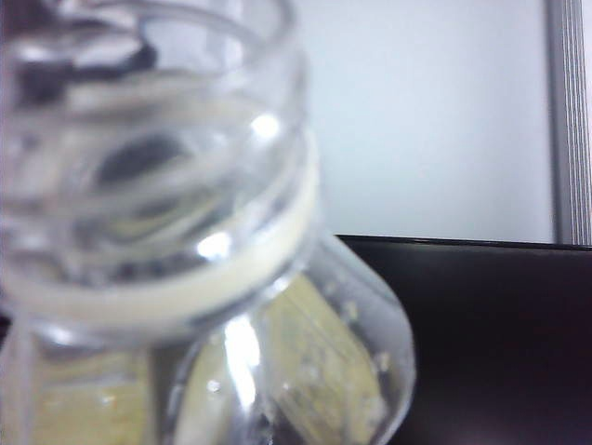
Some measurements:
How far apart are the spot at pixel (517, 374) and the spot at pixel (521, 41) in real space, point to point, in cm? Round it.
The distance is about 29 cm.

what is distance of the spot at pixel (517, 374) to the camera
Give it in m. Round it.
Somewhere near 0.20 m.

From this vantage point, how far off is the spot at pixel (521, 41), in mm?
It's 354 mm away.

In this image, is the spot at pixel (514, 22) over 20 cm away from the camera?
yes

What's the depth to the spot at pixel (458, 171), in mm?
About 338 mm from the camera.

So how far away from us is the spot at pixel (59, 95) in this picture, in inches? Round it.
I'd say 8 in.

